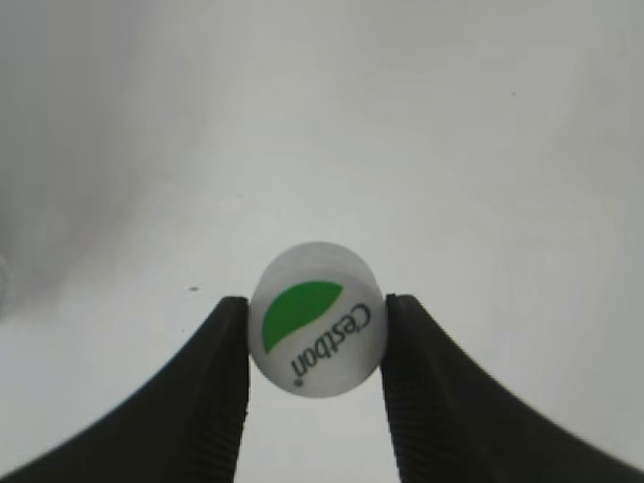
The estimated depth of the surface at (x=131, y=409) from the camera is 7.7 cm.
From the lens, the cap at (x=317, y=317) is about 10.0 cm away.
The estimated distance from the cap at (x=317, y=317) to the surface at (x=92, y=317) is 23.4 cm.
